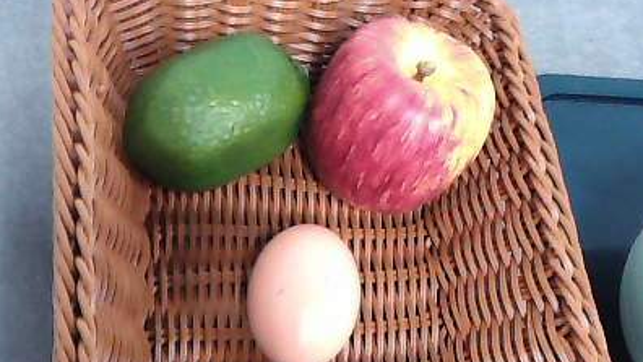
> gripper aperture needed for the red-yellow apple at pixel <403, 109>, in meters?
roughly 0.067 meters
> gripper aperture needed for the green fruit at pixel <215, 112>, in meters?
roughly 0.052 meters
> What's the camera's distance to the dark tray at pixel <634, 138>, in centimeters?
Looks like 39.4 centimeters.
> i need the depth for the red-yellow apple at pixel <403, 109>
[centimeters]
27.3 centimeters.
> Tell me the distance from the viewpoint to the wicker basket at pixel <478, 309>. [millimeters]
Its depth is about 312 millimeters.
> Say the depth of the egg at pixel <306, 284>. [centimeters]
It's 27.4 centimeters away.
